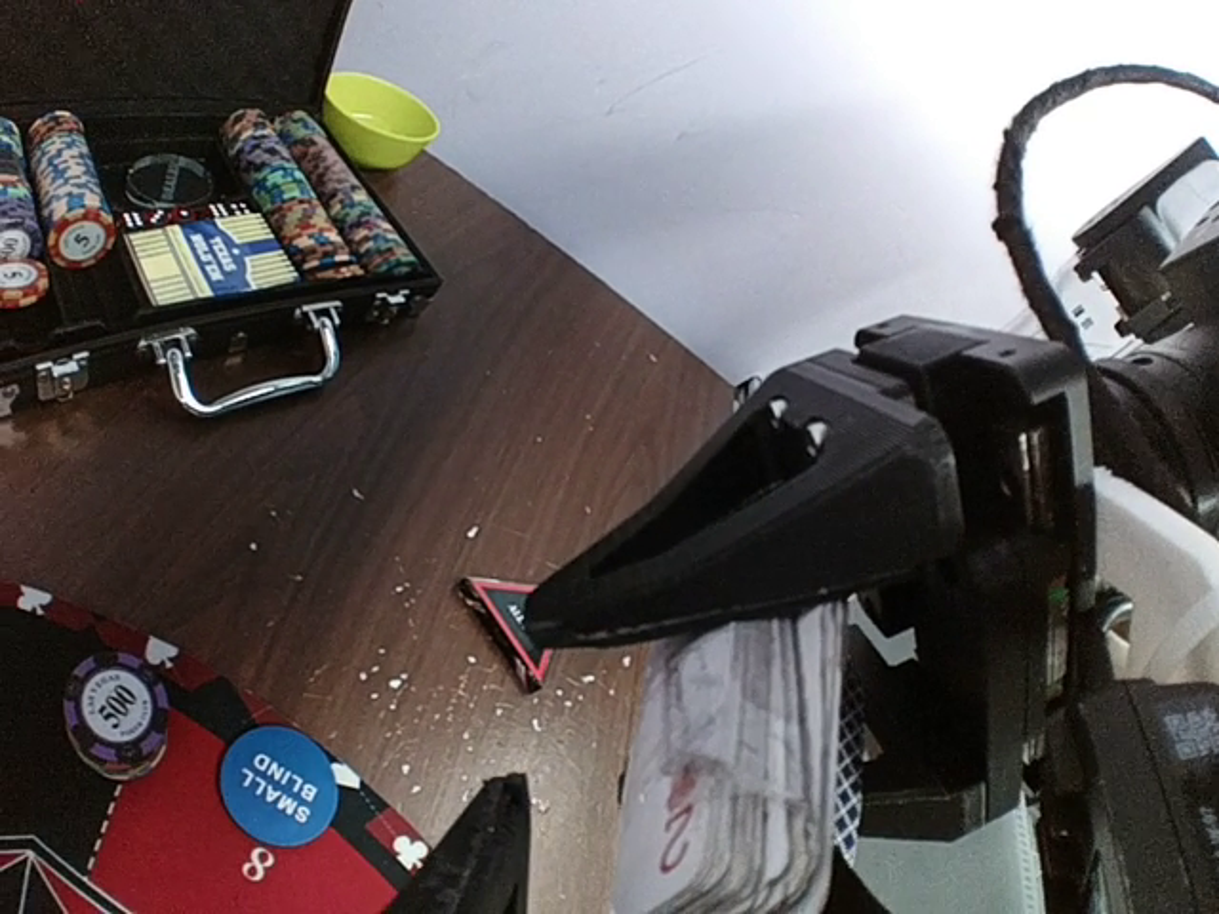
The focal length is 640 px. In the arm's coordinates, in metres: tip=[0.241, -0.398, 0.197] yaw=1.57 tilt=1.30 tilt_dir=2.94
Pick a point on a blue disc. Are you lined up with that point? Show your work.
Blue disc: pixel (277, 779)
Where the gripper would land if it went straight down: (634, 803)
Error right in the image ≈ -0.038 m
Error up in the image ≈ 0.033 m
Image right, in the arm's axes = (cos(yaw), sin(yaw)) = (cos(1.57), sin(1.57)) = (0.001, 1.000)
Image up, in the arm's axes = (-sin(yaw), cos(yaw)) = (-1.000, 0.001)
Move = error right · image right + error up · image up = -0.038 · (0.001, 1.000) + 0.033 · (-1.000, 0.001) = (-0.033, -0.038) m
Target = tip + move = (0.241, -0.398) + (-0.033, -0.038) = (0.208, -0.436) m
Distance to move = √((-0.033)² + (-0.038)²) = 0.050 m
Lined up (within 0.02 m)? 0.050 ≥ 0.02, so no
